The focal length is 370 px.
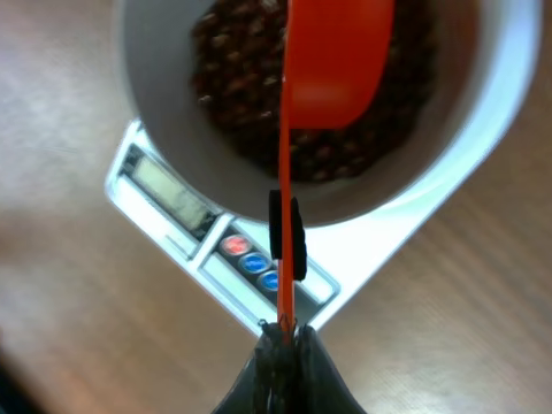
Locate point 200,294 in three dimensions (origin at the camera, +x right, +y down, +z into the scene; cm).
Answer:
(-4.9, 5.7, 24.6)

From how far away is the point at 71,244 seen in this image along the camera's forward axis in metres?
0.278

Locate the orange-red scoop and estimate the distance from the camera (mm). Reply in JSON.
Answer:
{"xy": [335, 69], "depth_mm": 136}

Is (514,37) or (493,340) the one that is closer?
(514,37)

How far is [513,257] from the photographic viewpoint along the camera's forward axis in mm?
176

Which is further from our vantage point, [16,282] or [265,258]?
[16,282]

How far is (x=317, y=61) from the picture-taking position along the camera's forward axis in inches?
5.29

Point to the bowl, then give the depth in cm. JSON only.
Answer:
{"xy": [481, 115], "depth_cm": 13.7}

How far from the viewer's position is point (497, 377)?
18.8 cm

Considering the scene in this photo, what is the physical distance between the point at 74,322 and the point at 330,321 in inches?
7.95

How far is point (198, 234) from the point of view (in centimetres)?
21.7

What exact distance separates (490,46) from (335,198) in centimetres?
7.9

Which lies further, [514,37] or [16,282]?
[16,282]

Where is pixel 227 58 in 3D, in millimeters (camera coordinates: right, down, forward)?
(-20, -63, 158)

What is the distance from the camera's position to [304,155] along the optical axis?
0.155 meters

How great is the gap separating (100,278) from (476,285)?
24.5 centimetres

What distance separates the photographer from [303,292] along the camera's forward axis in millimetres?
197

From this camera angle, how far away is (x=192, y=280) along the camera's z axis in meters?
0.246

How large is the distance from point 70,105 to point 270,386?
0.255 metres
